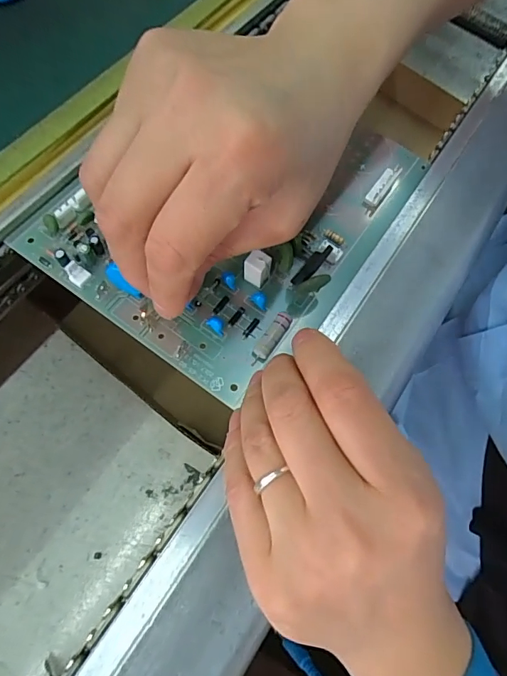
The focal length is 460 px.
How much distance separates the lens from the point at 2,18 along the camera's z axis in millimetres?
277

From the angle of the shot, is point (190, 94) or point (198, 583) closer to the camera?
point (190, 94)

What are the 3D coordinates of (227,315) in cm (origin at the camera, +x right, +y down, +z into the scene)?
(-1.2, -1.1, 21.9)

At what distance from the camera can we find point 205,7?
27.2cm

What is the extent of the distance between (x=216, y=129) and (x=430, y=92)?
1.107 feet

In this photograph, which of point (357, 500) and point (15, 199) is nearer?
point (357, 500)

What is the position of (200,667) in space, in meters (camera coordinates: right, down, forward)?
(-0.018, 0.112, 0.160)

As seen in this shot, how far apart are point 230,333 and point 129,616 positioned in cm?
11.7

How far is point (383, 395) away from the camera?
201mm

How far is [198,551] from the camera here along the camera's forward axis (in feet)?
0.568

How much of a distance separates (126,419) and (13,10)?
0.259m

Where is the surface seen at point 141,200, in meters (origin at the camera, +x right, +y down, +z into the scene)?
(-0.035, -0.044, 0.145)

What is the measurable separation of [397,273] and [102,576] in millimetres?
232

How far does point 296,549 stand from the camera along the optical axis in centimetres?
14.5

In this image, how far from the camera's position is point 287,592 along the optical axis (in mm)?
146

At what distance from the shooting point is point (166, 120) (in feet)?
0.442

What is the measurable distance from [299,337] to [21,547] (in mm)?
210

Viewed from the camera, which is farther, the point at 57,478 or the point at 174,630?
the point at 57,478

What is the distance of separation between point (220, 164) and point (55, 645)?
0.265 m

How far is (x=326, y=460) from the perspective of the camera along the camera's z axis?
145 millimetres

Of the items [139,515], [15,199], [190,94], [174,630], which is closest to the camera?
[190,94]

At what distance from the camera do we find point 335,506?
0.462 ft

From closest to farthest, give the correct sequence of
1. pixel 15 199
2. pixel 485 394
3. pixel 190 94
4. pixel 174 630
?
pixel 190 94, pixel 174 630, pixel 15 199, pixel 485 394
